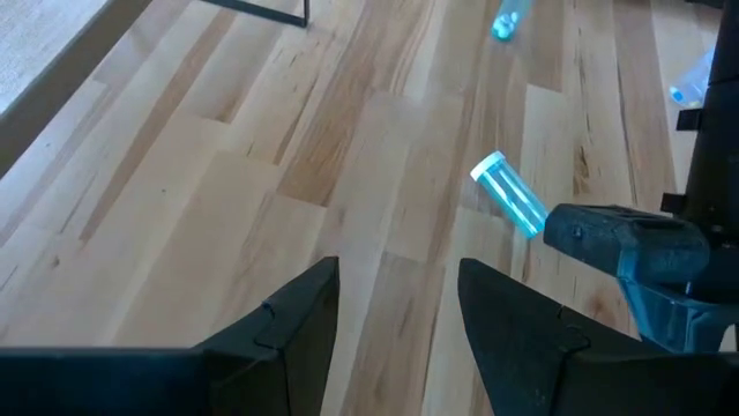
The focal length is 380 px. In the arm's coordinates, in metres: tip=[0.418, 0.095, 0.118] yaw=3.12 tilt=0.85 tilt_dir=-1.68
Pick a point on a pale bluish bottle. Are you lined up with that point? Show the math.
Pale bluish bottle: pixel (507, 198)
Where the gripper would land if lowered straight down: (367, 345)
Error right in the image ≈ 0.098 m
Error up in the image ≈ 0.099 m
Image right, in the arm's axes = (cos(yaw), sin(yaw)) = (cos(3.12), sin(3.12)) = (-1.000, 0.022)
Image up, in the arm's axes = (-sin(yaw), cos(yaw)) = (-0.022, -1.000)
Move = error right * image right + error up * image up = 0.098 * (-1.000, 0.022) + 0.099 * (-0.022, -1.000) = (-0.100, -0.097) m
New position = tip + move = (0.418, 0.095) + (-0.100, -0.097) = (0.318, -0.002) m
Length of the move = sqrt((-0.100)^2 + (-0.097)^2) = 0.139 m
Lined up (within 0.02 m)? 0.139 >= 0.02, so no
